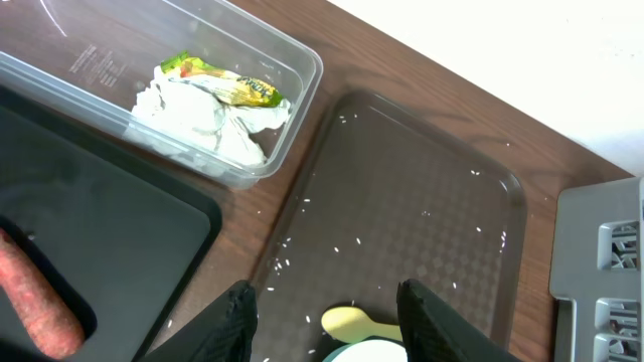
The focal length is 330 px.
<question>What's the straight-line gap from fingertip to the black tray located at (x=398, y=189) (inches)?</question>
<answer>12.4 inches</answer>
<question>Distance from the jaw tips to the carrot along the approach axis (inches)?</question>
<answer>3.8 inches</answer>
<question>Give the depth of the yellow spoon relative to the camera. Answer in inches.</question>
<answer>13.0 inches</answer>
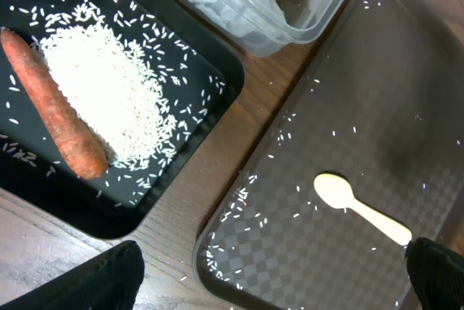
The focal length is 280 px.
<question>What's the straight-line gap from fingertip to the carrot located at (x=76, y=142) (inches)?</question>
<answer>7.9 inches</answer>
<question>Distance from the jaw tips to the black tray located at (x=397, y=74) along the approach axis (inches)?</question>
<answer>11.1 inches</answer>
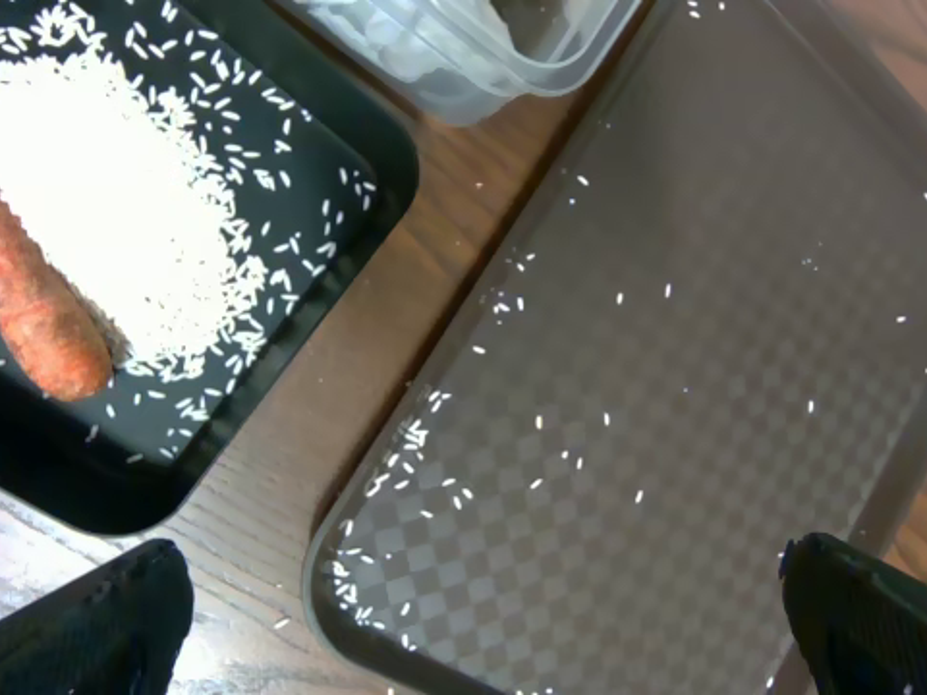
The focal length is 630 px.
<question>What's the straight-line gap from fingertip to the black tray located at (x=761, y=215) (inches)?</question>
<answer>12.3 inches</answer>
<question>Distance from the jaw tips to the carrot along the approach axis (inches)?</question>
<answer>5.0 inches</answer>
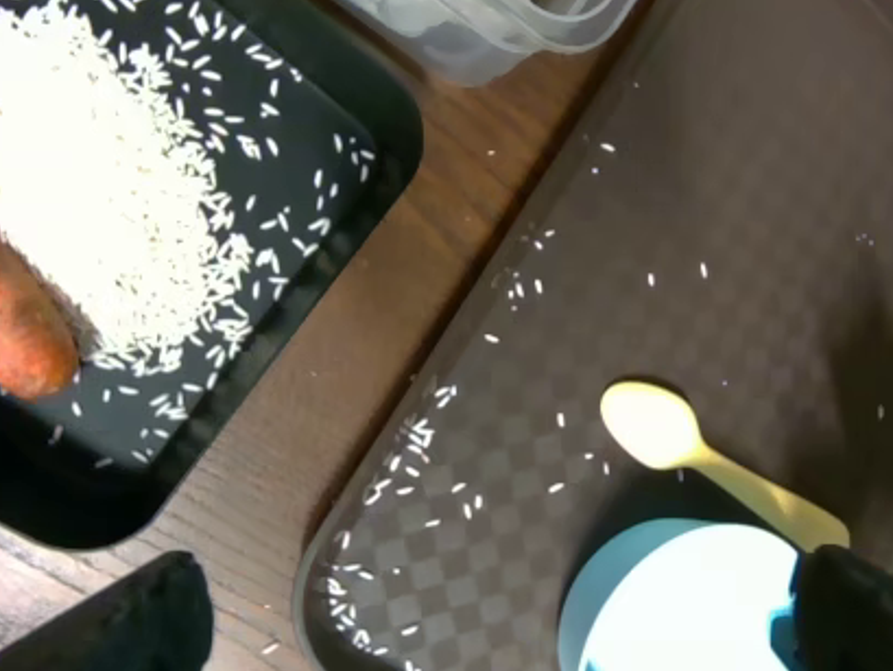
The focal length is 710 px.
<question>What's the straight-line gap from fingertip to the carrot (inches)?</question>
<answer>7.9 inches</answer>
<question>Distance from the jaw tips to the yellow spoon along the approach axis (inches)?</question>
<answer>8.0 inches</answer>
